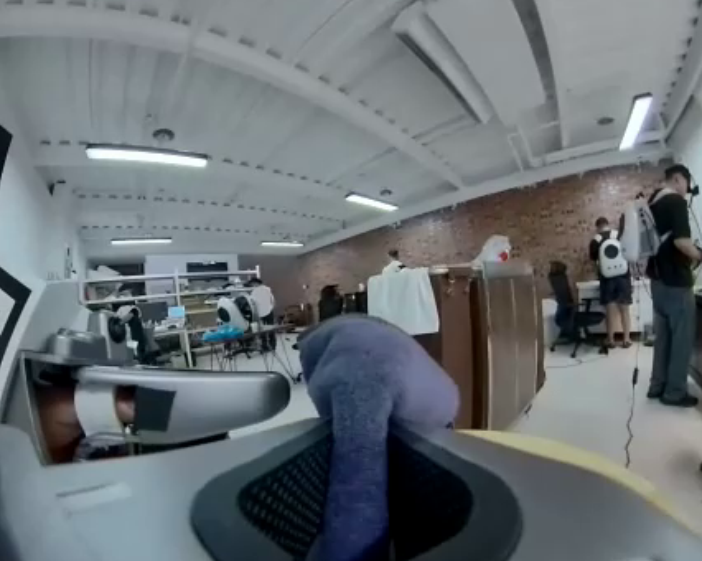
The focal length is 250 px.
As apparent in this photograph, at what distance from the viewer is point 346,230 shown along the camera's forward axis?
213.76 inches

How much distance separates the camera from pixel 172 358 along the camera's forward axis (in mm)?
3932

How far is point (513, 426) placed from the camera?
1.09 meters

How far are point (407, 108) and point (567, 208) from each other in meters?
2.75

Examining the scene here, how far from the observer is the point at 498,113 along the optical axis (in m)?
1.93

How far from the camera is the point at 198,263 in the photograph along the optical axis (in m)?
4.90

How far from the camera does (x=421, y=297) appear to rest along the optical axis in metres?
0.84

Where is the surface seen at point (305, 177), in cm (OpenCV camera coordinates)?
(-70.6, -159.7, 371.0)

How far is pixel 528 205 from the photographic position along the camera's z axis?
10.896ft

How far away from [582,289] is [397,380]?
3.89 metres

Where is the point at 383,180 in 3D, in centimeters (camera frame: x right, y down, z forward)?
(52.6, -167.6, 401.3)

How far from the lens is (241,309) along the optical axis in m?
2.59

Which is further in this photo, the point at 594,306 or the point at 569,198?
the point at 569,198

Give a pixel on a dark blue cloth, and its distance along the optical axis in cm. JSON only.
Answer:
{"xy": [360, 367], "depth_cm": 10.0}

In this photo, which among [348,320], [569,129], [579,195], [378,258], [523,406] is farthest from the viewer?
[378,258]

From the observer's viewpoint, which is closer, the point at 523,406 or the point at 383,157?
the point at 523,406

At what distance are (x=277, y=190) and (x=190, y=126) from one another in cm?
188.5

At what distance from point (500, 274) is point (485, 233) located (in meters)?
3.29
